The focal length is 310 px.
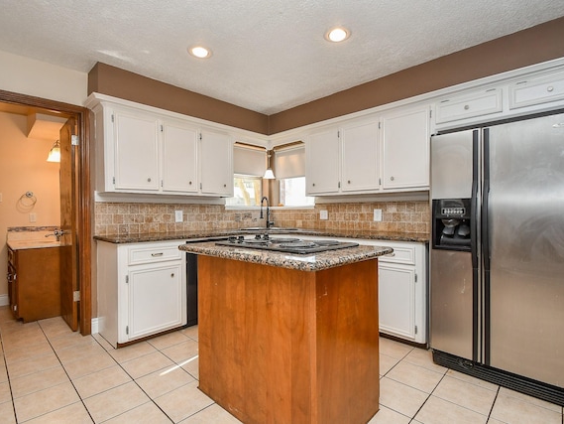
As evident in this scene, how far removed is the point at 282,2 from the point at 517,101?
1816 mm

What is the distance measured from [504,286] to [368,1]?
2076 mm

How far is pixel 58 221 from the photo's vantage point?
4.37 metres

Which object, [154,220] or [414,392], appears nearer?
[414,392]

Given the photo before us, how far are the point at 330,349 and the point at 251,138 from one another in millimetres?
3229

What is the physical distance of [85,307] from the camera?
296 cm

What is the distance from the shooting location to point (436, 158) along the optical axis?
2.38 metres

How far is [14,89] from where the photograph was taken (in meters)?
2.64

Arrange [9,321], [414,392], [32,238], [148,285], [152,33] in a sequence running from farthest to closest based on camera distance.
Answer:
1. [32,238]
2. [9,321]
3. [148,285]
4. [152,33]
5. [414,392]

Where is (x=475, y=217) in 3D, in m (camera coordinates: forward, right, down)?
(2.16, 1.34, 0.04)

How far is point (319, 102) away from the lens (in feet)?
12.5

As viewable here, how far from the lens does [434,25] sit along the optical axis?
2291 mm

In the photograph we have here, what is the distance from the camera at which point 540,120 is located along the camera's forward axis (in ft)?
6.35

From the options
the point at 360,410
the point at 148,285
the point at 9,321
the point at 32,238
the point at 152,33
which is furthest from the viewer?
the point at 32,238

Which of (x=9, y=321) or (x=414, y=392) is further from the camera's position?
(x=9, y=321)

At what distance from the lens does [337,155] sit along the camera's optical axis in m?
3.49

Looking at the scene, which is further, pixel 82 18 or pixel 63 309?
pixel 63 309

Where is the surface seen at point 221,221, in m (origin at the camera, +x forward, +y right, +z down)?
(4.05, -0.79, 0.13)

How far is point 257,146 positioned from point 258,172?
1.22 ft

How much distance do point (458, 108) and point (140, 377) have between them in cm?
318

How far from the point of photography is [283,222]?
4.47 m

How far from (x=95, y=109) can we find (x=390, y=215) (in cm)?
312

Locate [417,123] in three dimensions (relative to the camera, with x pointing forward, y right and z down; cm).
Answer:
(282, 123, -80)
